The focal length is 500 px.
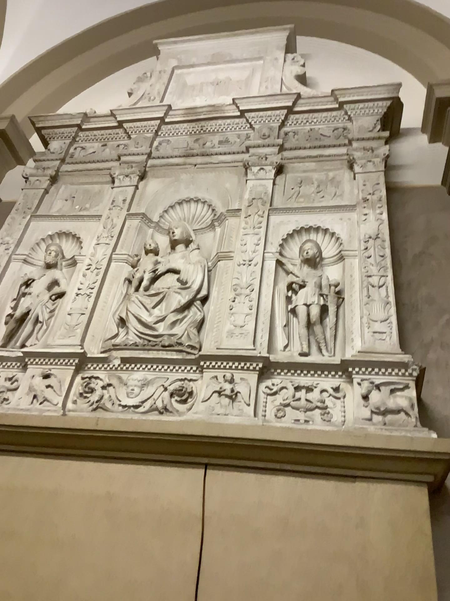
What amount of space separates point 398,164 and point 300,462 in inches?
77.1

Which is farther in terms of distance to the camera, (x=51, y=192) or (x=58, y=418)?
(x=51, y=192)

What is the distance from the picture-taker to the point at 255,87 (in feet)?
10.7

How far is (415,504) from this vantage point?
5.09ft

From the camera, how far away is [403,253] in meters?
2.47

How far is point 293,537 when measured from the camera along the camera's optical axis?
1.55 meters

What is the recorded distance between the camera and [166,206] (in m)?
2.78

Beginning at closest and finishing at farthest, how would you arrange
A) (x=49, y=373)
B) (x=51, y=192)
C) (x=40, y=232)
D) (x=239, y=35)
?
(x=49, y=373) < (x=40, y=232) < (x=51, y=192) < (x=239, y=35)

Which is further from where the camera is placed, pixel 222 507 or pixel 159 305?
pixel 159 305

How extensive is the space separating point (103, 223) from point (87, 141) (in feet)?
2.56

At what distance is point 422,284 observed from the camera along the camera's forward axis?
7.65 ft

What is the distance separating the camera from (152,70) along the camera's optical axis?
3594mm

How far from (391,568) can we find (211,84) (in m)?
2.97

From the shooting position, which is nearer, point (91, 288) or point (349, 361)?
point (349, 361)

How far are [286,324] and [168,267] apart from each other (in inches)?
26.0

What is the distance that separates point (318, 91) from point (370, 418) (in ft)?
7.16

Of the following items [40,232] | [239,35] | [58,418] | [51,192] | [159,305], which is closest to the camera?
[58,418]

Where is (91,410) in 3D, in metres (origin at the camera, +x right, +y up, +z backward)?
(-0.52, -0.44, -1.95)

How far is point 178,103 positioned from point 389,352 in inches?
84.5

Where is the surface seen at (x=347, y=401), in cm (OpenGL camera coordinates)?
(44, -37, -181)

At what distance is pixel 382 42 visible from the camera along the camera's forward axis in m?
3.50

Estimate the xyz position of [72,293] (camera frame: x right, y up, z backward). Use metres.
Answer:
(-0.74, 0.03, -2.42)

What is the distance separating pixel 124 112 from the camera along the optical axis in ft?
10.6
